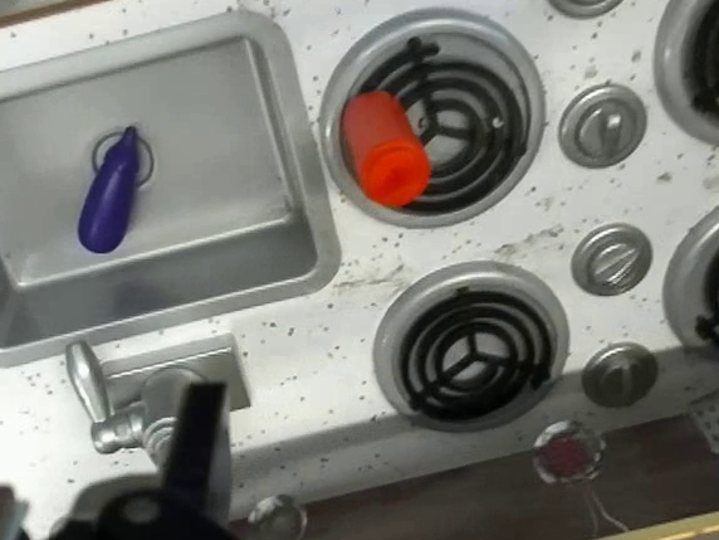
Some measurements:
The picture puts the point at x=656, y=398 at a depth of 637 mm.
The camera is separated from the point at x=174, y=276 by 597 mm.
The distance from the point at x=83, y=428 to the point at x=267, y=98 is 242 mm.
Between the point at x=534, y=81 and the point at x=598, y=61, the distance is 40 mm.
